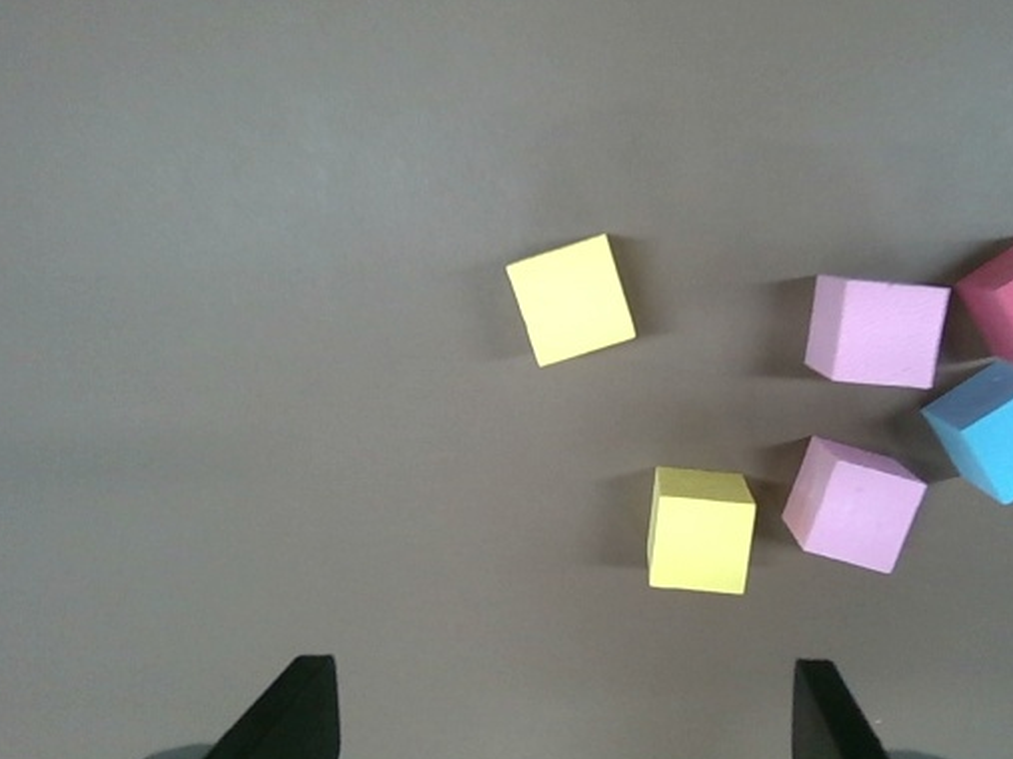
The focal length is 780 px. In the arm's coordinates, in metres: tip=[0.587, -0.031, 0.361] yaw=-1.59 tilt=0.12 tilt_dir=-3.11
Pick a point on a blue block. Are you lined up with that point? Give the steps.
Blue block: at (1004, 426)
Where the gripper would land: (595, 391)
Offset right in the image ≈ 0.251 m
Offset up in the image ≈ -0.017 m
Image right, in the arm's axes = (cos(yaw), sin(yaw)) = (cos(-1.59), sin(-1.59)) = (-0.019, -1.000)
Image up, in the arm's axes = (-sin(yaw), cos(yaw)) = (1.000, -0.019)
Move = offset right × image right + offset up × image up = 0.251 × (-0.019, -1.000) + (-0.017) × (1.000, -0.019) = (-0.022, -0.251) m
Goal = tip + move = (0.587, -0.031) + (-0.022, -0.251) = (0.565, -0.282) m
Length of the move = √((-0.022)² + (-0.251)²) = 0.252 m
Lined up (within 0.02 m)? 0.252 ≥ 0.02, so no
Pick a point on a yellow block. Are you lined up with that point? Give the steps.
Yellow block: at (570, 292)
Where the gripper would land: (595, 391)
Offset right in the image ≈ -0.011 m
Offset up in the image ≈ 0.070 m
Image right, in the arm's axes = (cos(yaw), sin(yaw)) = (cos(-1.59), sin(-1.59)) = (-0.019, -1.000)
Image up, in the arm's axes = (-sin(yaw), cos(yaw)) = (1.000, -0.019)
Move = offset right × image right + offset up × image up = -0.011 × (-0.019, -1.000) + 0.070 × (1.000, -0.019) = (0.070, 0.010) m
Goal = tip + move = (0.587, -0.031) + (0.070, 0.010) = (0.657, -0.021) m
Length of the move = √(0.070² + 0.010²) = 0.071 m
Lined up (within 0.02 m)? 0.071 ≥ 0.02, so no
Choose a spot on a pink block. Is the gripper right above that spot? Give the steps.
Pink block: at (854, 502)
Where the gripper would land: (595, 391)
Offset right in the image ≈ 0.161 m
Offset up in the image ≈ -0.064 m
Image right, in the arm's axes = (cos(yaw), sin(yaw)) = (cos(-1.59), sin(-1.59)) = (-0.019, -1.000)
Image up, in the arm's axes = (-sin(yaw), cos(yaw)) = (1.000, -0.019)
Move = offset right × image right + offset up × image up = 0.161 × (-0.019, -1.000) + (-0.064) × (1.000, -0.019) = (-0.067, -0.160) m
Goal = tip + move = (0.587, -0.031) + (-0.067, -0.160) = (0.520, -0.191) m
Length of the move = √((-0.067)² + (-0.160)²) = 0.173 m
Lined up (within 0.02 m)? 0.173 ≥ 0.02, so no
